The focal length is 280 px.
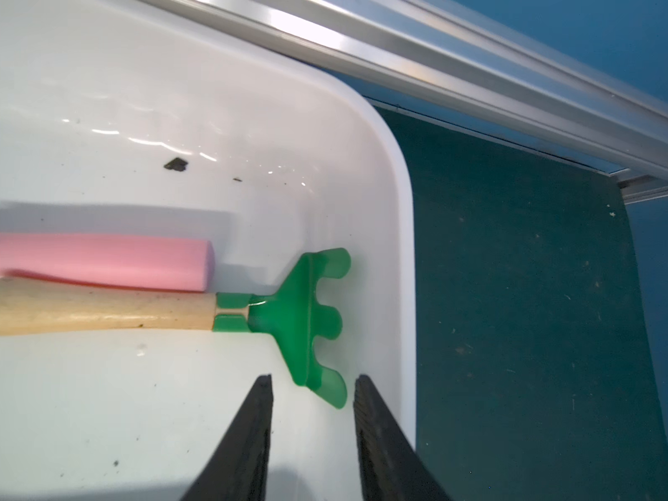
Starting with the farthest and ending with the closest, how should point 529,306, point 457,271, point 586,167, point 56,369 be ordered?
point 586,167 > point 529,306 > point 457,271 > point 56,369

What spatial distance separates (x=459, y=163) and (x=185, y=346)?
24.9cm

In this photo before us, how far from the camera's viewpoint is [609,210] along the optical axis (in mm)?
341

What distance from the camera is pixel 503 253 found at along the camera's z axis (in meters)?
0.262

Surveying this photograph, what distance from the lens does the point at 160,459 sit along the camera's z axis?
0.134m

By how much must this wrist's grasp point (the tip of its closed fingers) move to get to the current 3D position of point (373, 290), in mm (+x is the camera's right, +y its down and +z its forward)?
(27, -30, 40)

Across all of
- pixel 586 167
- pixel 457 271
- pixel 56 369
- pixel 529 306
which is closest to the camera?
pixel 56 369

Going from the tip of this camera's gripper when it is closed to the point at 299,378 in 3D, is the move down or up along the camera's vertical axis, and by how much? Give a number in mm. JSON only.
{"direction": "down", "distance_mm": 20}

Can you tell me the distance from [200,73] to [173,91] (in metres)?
0.020

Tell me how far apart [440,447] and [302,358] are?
12.2 centimetres

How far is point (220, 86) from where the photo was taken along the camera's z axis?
128mm

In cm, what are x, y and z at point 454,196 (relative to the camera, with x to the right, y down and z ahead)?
(10.0, -4.3, 24.8)

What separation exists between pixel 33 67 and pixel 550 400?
0.401m

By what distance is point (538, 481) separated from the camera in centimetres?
23.9

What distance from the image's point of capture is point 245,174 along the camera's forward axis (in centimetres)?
16.6

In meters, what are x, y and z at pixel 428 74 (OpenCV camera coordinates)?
(0.060, -0.107, 0.186)

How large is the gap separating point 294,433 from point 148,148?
169mm

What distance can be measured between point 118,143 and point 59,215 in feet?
0.147

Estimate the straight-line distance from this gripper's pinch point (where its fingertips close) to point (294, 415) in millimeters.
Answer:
76

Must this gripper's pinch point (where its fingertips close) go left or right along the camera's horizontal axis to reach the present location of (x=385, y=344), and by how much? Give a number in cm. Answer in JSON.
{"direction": "right", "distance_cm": 3.1}

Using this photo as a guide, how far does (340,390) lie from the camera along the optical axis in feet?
0.466

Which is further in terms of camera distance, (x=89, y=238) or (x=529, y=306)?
(x=529, y=306)

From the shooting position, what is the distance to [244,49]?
0.377 ft

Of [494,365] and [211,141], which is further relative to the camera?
[494,365]

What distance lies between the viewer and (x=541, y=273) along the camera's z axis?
0.917ft

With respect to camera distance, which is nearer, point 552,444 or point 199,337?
point 199,337

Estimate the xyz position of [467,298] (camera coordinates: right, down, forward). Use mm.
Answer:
(105, 35, 237)
